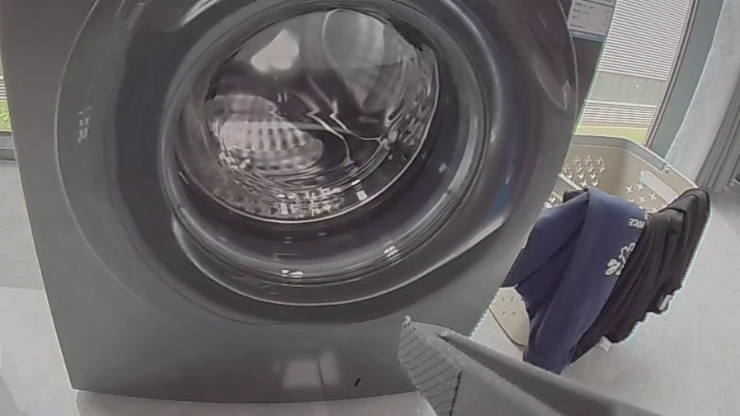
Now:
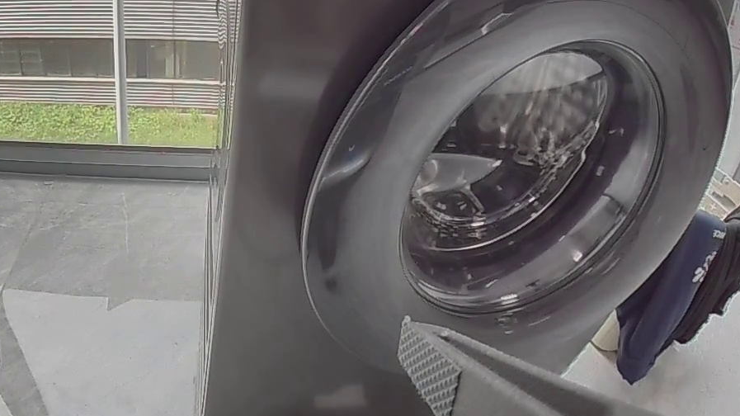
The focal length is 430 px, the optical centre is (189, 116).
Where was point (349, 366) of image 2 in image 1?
[180, 328]
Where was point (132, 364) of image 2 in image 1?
[26, 326]
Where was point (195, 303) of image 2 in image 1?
hidden
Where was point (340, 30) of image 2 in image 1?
[70, 3]
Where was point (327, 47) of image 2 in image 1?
[63, 19]
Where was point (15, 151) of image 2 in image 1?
out of view
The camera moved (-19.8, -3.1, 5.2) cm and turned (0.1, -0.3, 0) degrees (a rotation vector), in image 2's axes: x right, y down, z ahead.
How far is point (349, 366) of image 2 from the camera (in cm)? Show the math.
Same point in image 1: (180, 328)
Lens distortion: too large to triangulate
Depth ≈ 44.9 cm
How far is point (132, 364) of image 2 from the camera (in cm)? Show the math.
Same point in image 1: (26, 326)
Lens distortion: too large to triangulate
Depth ≈ 65.9 cm
